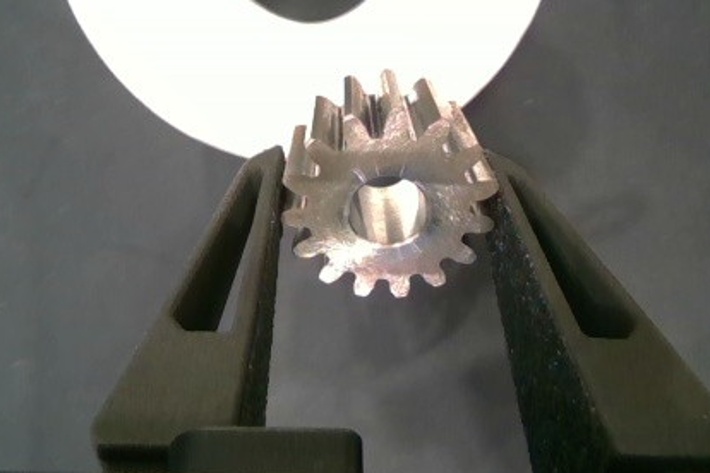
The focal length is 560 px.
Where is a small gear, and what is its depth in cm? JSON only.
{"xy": [378, 213], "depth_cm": 11.8}
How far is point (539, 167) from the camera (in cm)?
18.9
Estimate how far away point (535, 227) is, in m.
0.100
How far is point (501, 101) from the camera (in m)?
0.179
